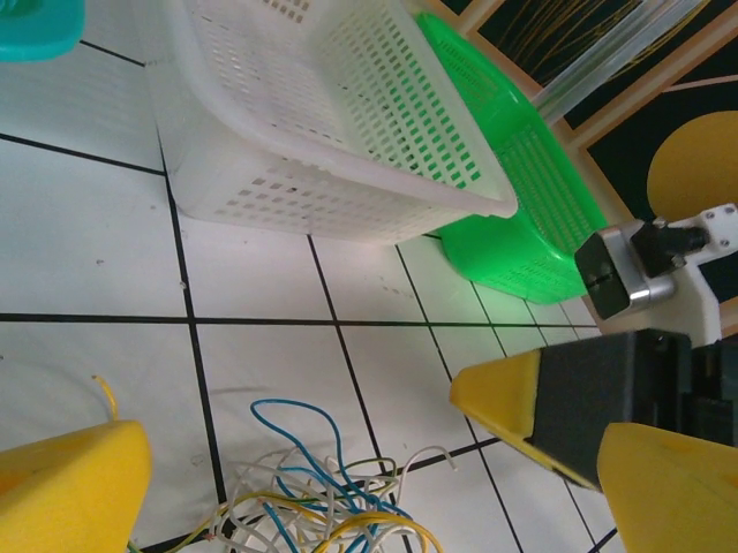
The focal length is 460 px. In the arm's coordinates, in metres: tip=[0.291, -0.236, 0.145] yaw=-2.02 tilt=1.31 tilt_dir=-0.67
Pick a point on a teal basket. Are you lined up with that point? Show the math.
Teal basket: pixel (39, 29)
Going straight down, the gripper lands: below the picture
Offset right in the picture ≈ -0.105 m
Offset up in the picture ≈ 0.106 m
Picture right, in the arm's axes = (cos(yaw), sin(yaw)) = (cos(-2.02), sin(-2.02)) = (-0.434, -0.901)
Picture up, in the arm's axes = (-sin(yaw), cos(yaw)) = (0.901, -0.434)
Move = offset right × picture right + offset up × picture up = -0.105 × (-0.434, -0.901) + 0.106 × (0.901, -0.434) = (0.141, 0.049) m
Target = tip + move = (0.291, -0.236) + (0.141, 0.049) = (0.432, -0.187) m
Length of the move = √(0.141² + 0.049²) = 0.149 m
Lined up (within 0.02 m)? 0.149 ≥ 0.02, so no
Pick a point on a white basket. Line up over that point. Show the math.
White basket: pixel (301, 110)
Going straight down, the gripper lands: below the picture
Offset right in the picture ≈ 0.015 m
Offset up in the picture ≈ 0.359 m
Picture right, in the arm's axes = (cos(yaw), sin(yaw)) = (cos(-2.02), sin(-2.02)) = (-0.434, -0.901)
Picture up, in the arm's axes = (-sin(yaw), cos(yaw)) = (0.901, -0.434)
Move = offset right × picture right + offset up × picture up = 0.015 × (-0.434, -0.901) + 0.359 × (0.901, -0.434) = (0.317, -0.169) m
Target = tip + move = (0.291, -0.236) + (0.317, -0.169) = (0.608, -0.405) m
Length of the move = √(0.317² + (-0.169)²) = 0.359 m
Lined up before moving (within 0.02 m)? 0.359 ≥ 0.02, so no
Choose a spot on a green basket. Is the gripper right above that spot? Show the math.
Green basket: pixel (521, 256)
Going straight down, the gripper lands: below the picture
Offset right in the picture ≈ 0.217 m
Offset up in the picture ≈ 0.250 m
Picture right, in the arm's axes = (cos(yaw), sin(yaw)) = (cos(-2.02), sin(-2.02)) = (-0.434, -0.901)
Picture up, in the arm's axes = (-sin(yaw), cos(yaw)) = (0.901, -0.434)
Move = offset right × picture right + offset up × picture up = 0.217 × (-0.434, -0.901) + 0.250 × (0.901, -0.434) = (0.131, -0.304) m
Target = tip + move = (0.291, -0.236) + (0.131, -0.304) = (0.422, -0.540) m
Length of the move = √(0.131² + (-0.304)²) = 0.331 m
Lined up (within 0.02 m)? 0.331 ≥ 0.02, so no
